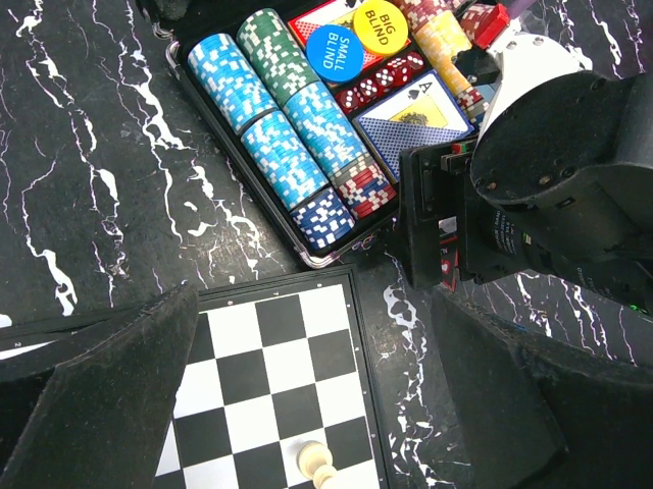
Operator: Give the 3D distance separating the blue chip at pixel (334,50) and the case at pixel (207,17). Answer in a sentence.
Robot: Measured point to point, the blue chip at pixel (334,50) and the case at pixel (207,17) are 4.0 in apart.
Operator: Before I do anything, I need to know how wide the blue chip at pixel (334,50) is. Answer in a sentence.
Robot: The physical width of the blue chip at pixel (334,50) comes out to 1.9 in.
